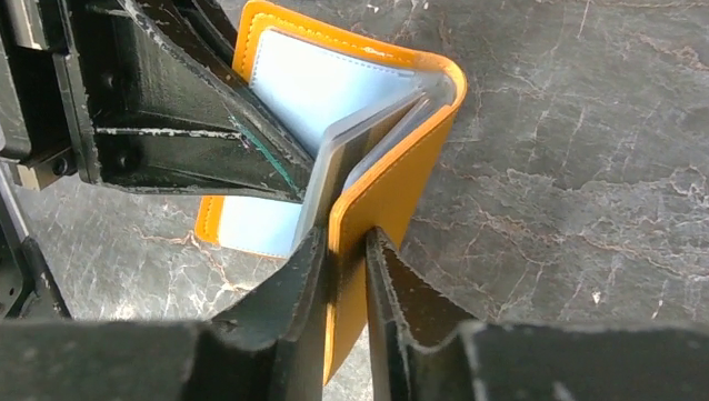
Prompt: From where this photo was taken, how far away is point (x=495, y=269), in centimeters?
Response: Maybe 20.2 cm.

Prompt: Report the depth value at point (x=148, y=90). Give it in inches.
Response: 6.4 in, roughly.

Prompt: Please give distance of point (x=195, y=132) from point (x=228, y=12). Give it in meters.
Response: That's roughly 0.214 m.

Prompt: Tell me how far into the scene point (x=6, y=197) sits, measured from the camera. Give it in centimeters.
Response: About 43.6 cm.

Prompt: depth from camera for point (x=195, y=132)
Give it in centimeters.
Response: Its depth is about 16.1 cm.

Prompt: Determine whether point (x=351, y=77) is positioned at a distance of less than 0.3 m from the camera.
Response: Yes

